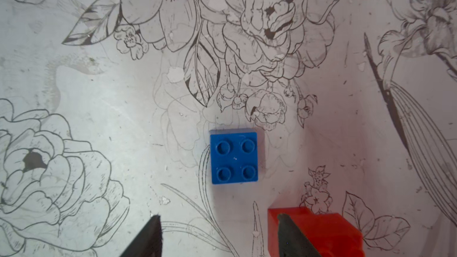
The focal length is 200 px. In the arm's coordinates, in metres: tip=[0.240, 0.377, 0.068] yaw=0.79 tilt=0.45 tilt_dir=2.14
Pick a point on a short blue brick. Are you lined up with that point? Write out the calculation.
Short blue brick: pixel (234, 157)
Going straight down, the gripper lands at: (213, 183)
Error right in the image ≈ 0.012 m
Error up in the image ≈ 0.023 m
Image right, in the arm's axes = (cos(yaw), sin(yaw)) = (cos(0.79), sin(0.79)) = (0.704, 0.710)
Image up, in the arm's axes = (-sin(yaw), cos(yaw)) = (-0.710, 0.704)
Move = error right × image right + error up × image up = 0.012 × (0.704, 0.710) + 0.023 × (-0.710, 0.704) = (-0.008, 0.025) m
Target = tip + move = (0.240, 0.377) + (-0.008, 0.025) = (0.232, 0.402) m
Distance to move = √((-0.008)² + 0.025²) = 0.026 m
Lined up (within 0.02 m)? 0.026 ≥ 0.02, so no
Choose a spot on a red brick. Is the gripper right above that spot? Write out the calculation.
Red brick: pixel (337, 237)
Going straight down, the gripper lands at: (213, 183)
Error right in the image ≈ 0.063 m
Error up in the image ≈ -0.011 m
Image right, in the arm's axes = (cos(yaw), sin(yaw)) = (cos(0.79), sin(0.79)) = (0.704, 0.710)
Image up, in the arm's axes = (-sin(yaw), cos(yaw)) = (-0.710, 0.704)
Move = error right × image right + error up × image up = 0.063 × (0.704, 0.710) + (-0.011) × (-0.710, 0.704) = (0.052, 0.037) m
Target = tip + move = (0.240, 0.377) + (0.052, 0.037) = (0.292, 0.414) m
Distance to move = √(0.052² + 0.037²) = 0.064 m
Lined up (within 0.02 m)? 0.064 ≥ 0.02, so no
